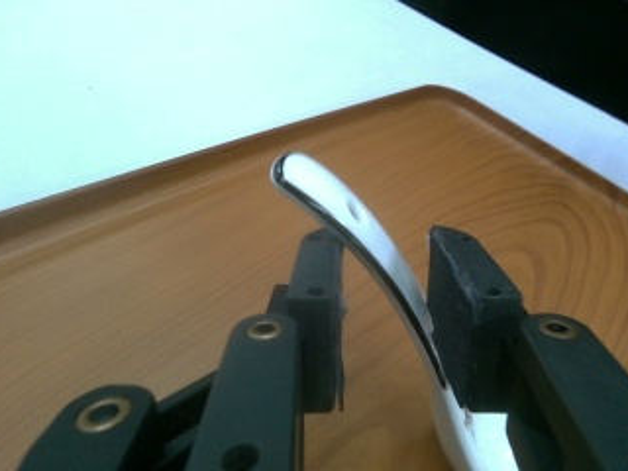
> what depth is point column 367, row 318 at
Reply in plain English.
Around 170 mm.
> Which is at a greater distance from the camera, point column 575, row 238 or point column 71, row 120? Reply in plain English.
Point column 575, row 238 sits farther back.
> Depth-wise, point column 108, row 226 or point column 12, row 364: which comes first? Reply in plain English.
Point column 12, row 364 is nearer.
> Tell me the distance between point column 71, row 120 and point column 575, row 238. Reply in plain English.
Estimated: 290 mm.
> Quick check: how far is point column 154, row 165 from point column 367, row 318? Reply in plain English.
I get 113 mm.
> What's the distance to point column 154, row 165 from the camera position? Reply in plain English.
I'd estimate 190 mm.
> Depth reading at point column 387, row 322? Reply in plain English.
About 170 mm from the camera.
